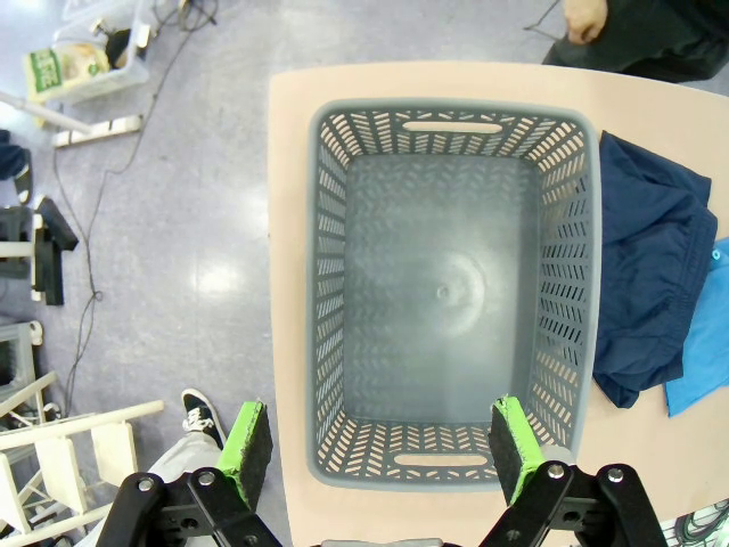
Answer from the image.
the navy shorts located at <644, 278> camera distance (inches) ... 13.6
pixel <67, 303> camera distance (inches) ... 55.1
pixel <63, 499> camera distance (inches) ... 42.5
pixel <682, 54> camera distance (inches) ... 18.0
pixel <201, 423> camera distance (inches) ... 49.6
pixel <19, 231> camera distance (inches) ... 53.7
